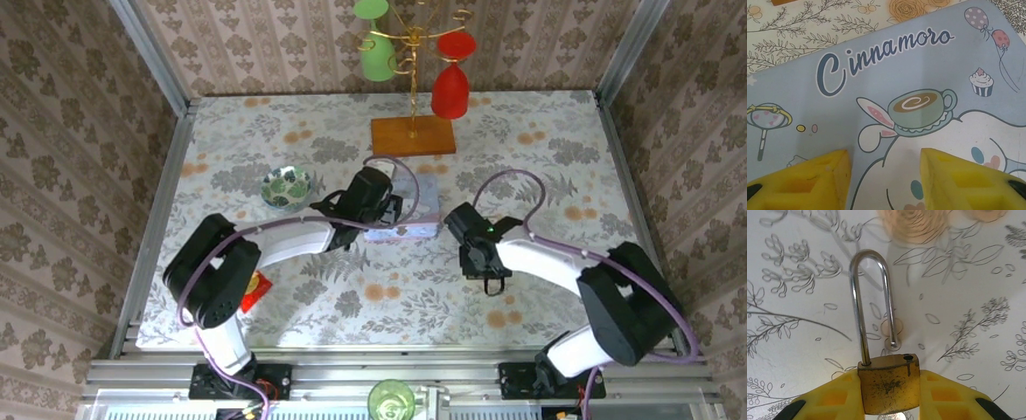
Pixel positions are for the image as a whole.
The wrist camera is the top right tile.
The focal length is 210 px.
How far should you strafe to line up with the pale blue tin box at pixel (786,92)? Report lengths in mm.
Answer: 77 mm to the left, more or less.
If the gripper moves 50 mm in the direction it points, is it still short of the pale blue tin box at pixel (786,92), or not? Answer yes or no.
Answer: yes
